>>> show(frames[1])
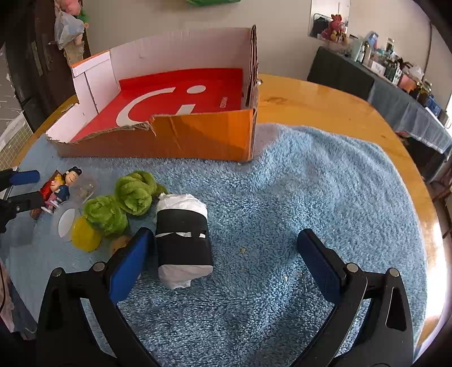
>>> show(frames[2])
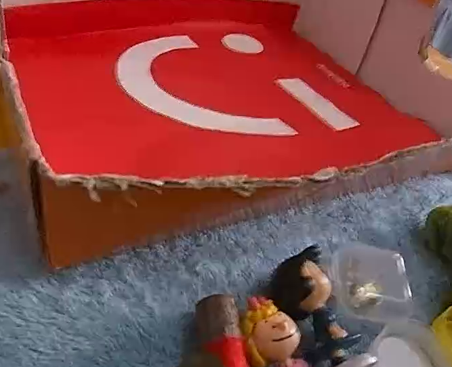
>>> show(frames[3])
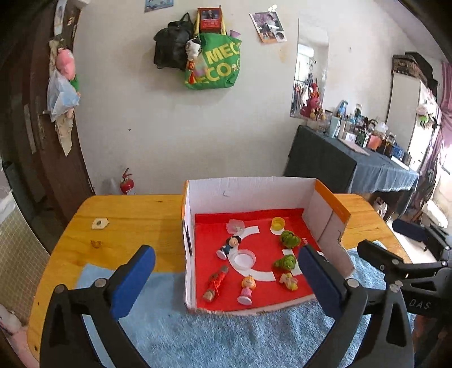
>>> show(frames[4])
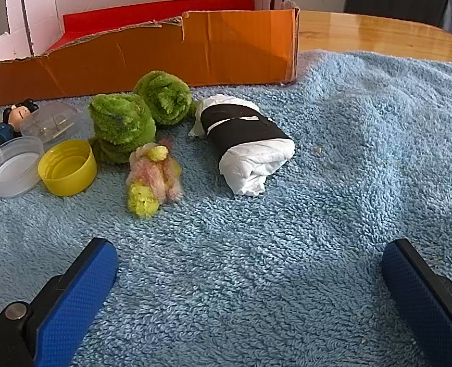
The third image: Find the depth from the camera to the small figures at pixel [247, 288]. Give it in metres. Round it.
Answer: 0.25 m
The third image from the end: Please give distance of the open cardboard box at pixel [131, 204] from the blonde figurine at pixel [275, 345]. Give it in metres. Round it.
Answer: 0.06 m
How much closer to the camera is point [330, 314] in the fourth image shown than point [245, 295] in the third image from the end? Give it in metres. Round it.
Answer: 0.05 m
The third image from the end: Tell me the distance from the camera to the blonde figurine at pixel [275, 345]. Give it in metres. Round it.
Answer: 0.12 m
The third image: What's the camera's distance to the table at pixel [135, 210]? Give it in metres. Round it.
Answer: 0.41 m
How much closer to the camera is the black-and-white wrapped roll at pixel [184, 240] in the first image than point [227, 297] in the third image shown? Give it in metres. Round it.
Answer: 0.16 m
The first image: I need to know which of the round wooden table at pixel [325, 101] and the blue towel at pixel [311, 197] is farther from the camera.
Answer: The round wooden table
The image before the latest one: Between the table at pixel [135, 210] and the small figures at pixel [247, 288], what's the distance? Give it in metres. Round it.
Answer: 0.33 m
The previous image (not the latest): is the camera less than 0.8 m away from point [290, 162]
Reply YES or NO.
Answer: NO
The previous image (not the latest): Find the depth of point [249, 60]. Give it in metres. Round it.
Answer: 0.89 m
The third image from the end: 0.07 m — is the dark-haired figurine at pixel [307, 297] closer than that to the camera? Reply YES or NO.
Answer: NO
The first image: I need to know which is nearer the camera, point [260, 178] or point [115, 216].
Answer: Point [115, 216]
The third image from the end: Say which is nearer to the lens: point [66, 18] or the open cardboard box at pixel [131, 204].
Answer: The open cardboard box at pixel [131, 204]
